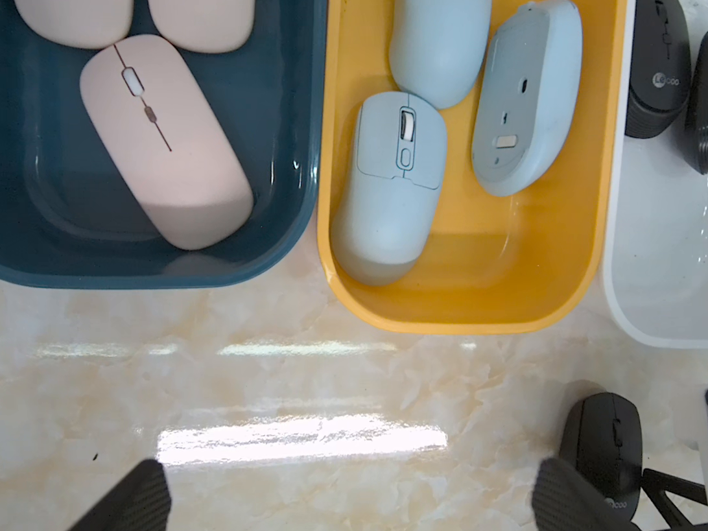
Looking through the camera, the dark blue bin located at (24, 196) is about 23.1 centimetres away.
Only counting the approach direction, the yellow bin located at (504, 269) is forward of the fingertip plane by 19.6 centimetres.
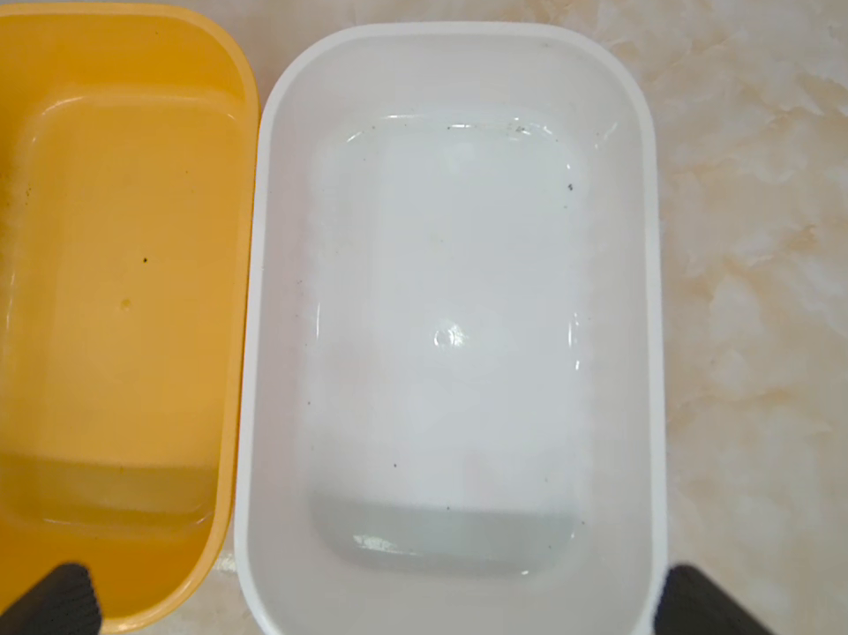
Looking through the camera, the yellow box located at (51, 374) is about 30.7 centimetres away.
